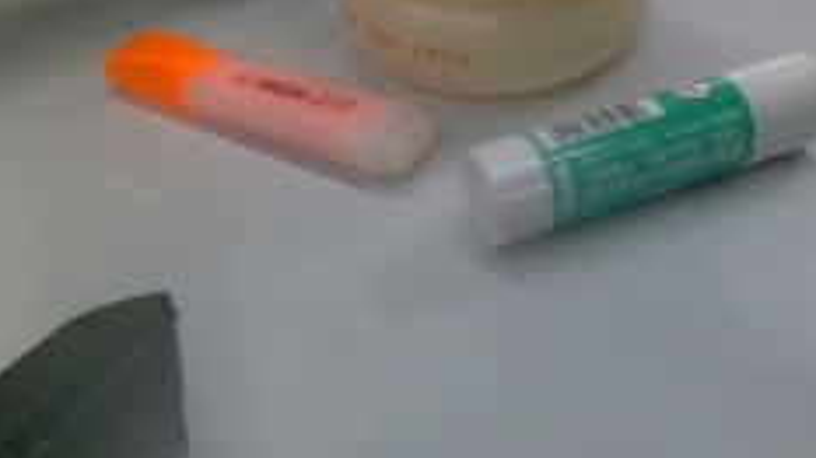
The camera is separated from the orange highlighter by 0.223 metres.
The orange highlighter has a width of 0.022 metres.
